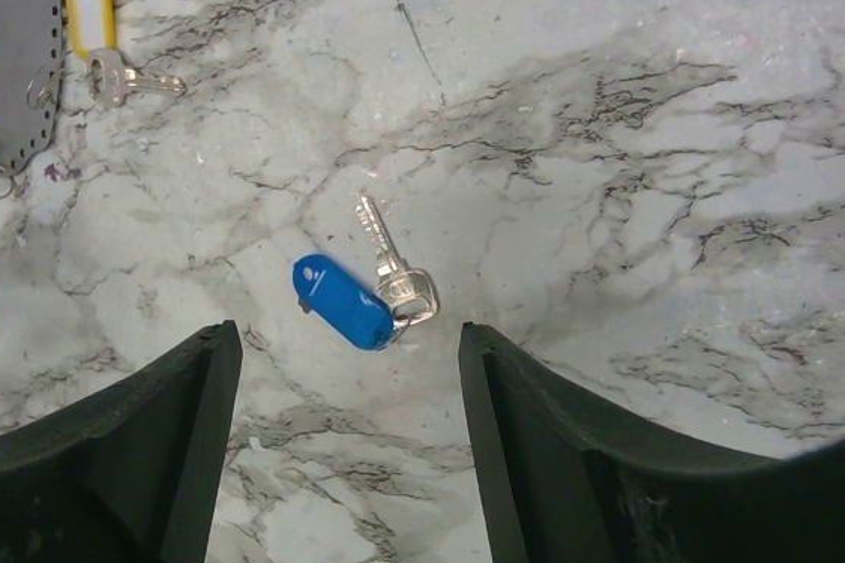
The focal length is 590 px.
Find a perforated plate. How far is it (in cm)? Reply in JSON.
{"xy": [6, 128], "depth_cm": 29.7}
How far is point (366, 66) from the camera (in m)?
0.22
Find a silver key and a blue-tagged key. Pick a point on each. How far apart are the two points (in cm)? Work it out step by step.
Silver key: at (402, 286), depth ≈ 22.9 cm
Blue-tagged key: at (326, 289), depth ≈ 23.9 cm
Difference across the image ≈ 3.0 cm
Depth difference = 23.9 - 22.9 = 1.0 cm
Total distance = √(difference across the image² + depth difference²) = √(3.0² + 1.0²) = 3.2 cm
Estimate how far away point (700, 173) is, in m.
0.18
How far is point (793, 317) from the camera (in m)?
0.18
